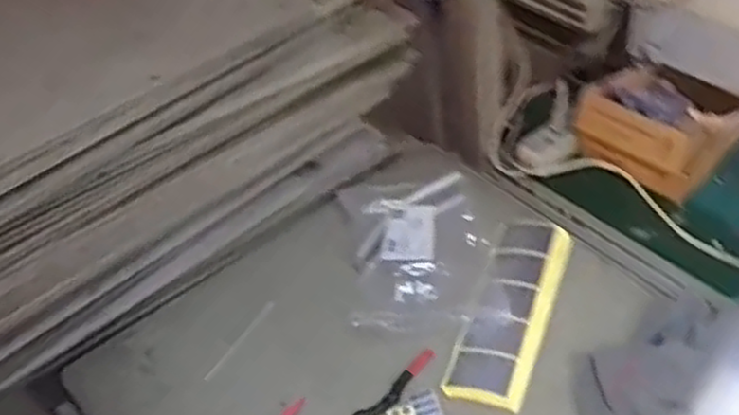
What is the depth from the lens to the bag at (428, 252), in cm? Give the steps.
Edge pixels: (418, 181), (418, 331)
Real size across the view ~ 19.4 cm
Size in the image = 331 - 181 = 150 px
Focal length ~ 760 px
Distance = focal length * real size / size in the image = 760 * 19.4 / 150 = 98.3 cm
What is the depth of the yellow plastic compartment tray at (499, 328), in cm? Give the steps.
Edge pixels: (539, 221), (478, 403)
Real size across the view ~ 23.5 cm
Size in the image = sqrt((539 - 478)**2 + (403 - 221)**2) = 192 px
Distance = focal length * real size / size in the image = 760 * 23.5 / 192 = 93.0 cm
